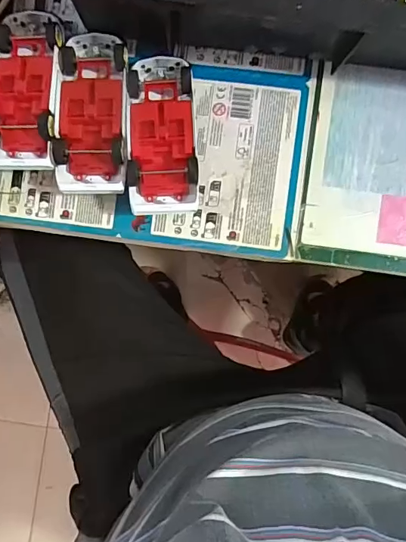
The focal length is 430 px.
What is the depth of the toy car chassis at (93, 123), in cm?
34.2
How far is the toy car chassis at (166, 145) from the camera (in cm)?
34.0
